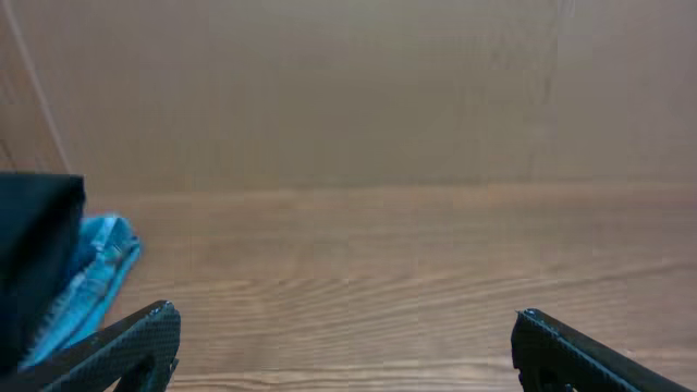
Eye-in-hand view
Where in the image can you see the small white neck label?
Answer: No small white neck label visible
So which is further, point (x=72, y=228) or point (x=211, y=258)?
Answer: Point (x=211, y=258)
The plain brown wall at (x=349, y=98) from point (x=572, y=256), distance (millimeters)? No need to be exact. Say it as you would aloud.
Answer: Three hundred eighty-seven millimetres
